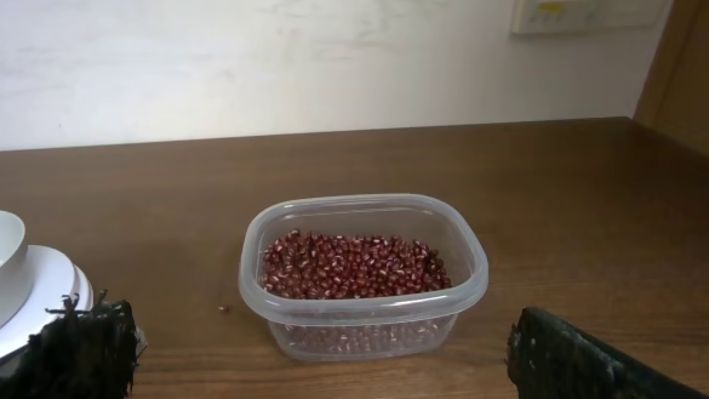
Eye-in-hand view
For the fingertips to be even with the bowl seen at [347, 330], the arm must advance 112 mm.
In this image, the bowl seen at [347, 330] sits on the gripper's right.
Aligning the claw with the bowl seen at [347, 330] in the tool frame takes 11 mm to the right and 116 mm down.
